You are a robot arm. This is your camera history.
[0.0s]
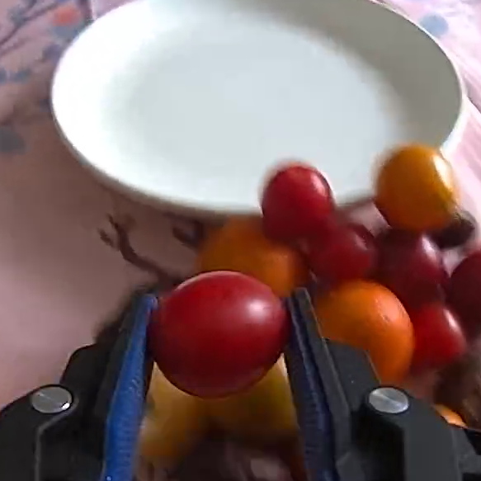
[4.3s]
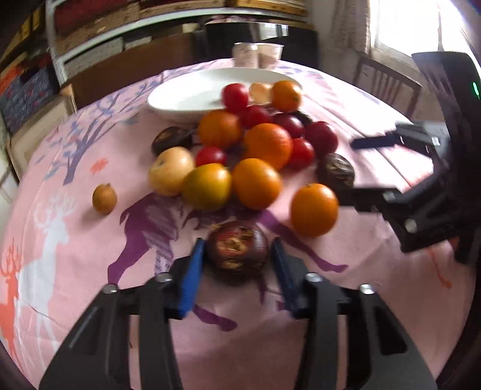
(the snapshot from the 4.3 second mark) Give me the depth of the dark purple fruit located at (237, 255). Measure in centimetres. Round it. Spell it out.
Ten centimetres.
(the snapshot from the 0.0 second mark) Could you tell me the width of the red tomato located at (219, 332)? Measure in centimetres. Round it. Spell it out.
Three centimetres.
